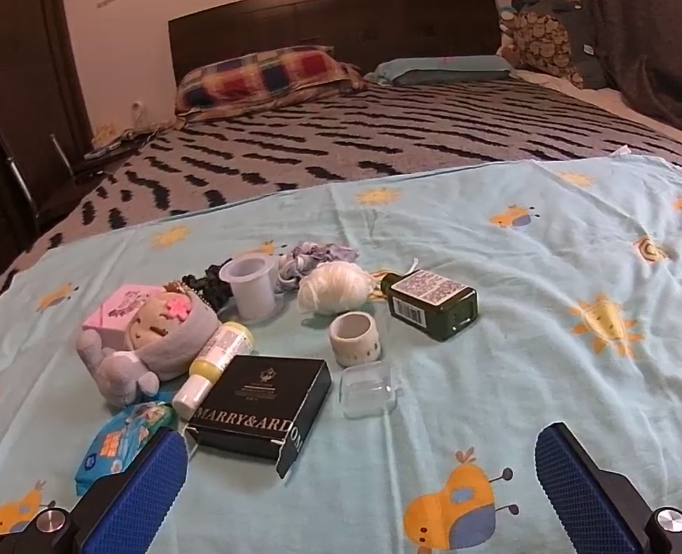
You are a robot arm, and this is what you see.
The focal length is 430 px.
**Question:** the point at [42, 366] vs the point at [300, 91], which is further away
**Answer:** the point at [300, 91]

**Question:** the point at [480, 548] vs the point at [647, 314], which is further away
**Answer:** the point at [647, 314]

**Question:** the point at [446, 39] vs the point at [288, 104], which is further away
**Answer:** the point at [446, 39]

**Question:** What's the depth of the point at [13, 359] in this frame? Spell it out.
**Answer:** thirty-seven centimetres

